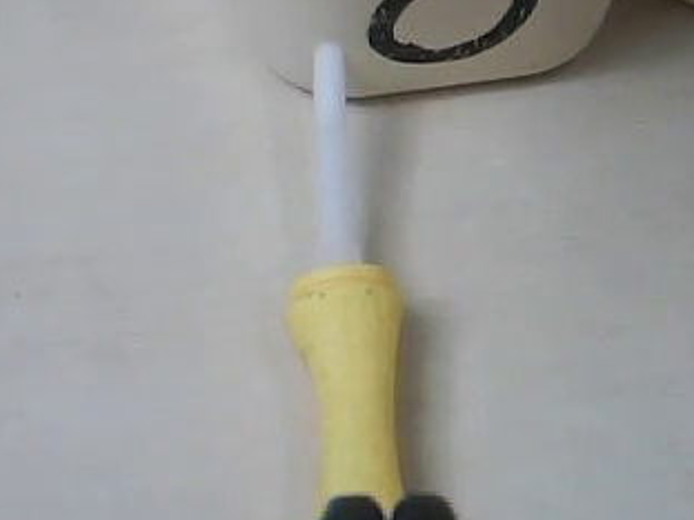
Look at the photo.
> Which of these is closer to the viewer: pixel (67, 478) or pixel (408, 510)?
1: pixel (67, 478)
2: pixel (408, 510)
2
> How far off is pixel (185, 401) from whoever took this picture?
1: 10.1 inches
2: 21.3 inches
3: 14.7 inches
4: 7.0 inches
3
> Check whether the distance from the camera to pixel (336, 41) exceeds 21 inches.
1: Yes
2: No
2
> what is distance between pixel (408, 510) and pixel (161, 463)
1: 17.2 inches
2: 10.3 inches
2
> From this vantage point, how far off is pixel (161, 463)?
1: 20.4 inches
2: 14.2 inches
2
> How far back from the lens is pixel (221, 390)?
1: 14.8 inches
2: 29.6 inches
1
> distance from pixel (221, 390) to pixel (185, 401)? Use inches.
0.5 inches
